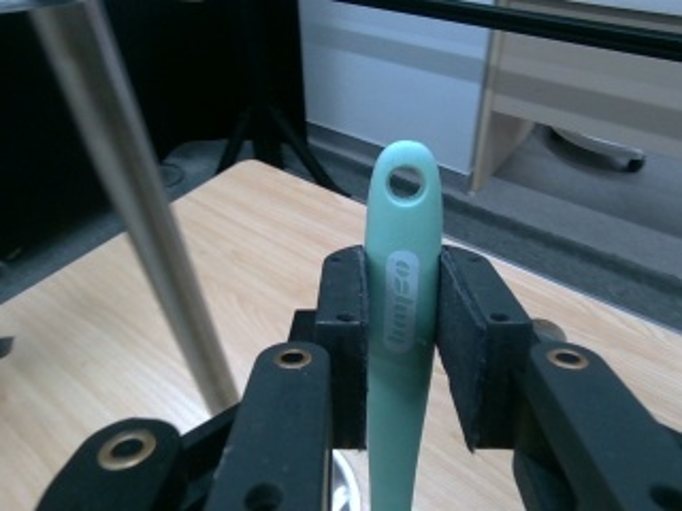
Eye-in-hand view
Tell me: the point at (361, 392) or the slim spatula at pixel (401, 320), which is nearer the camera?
The point at (361, 392)
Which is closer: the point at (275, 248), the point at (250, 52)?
The point at (275, 248)
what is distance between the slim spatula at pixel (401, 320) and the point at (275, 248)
0.530 m
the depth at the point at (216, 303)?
0.559 m
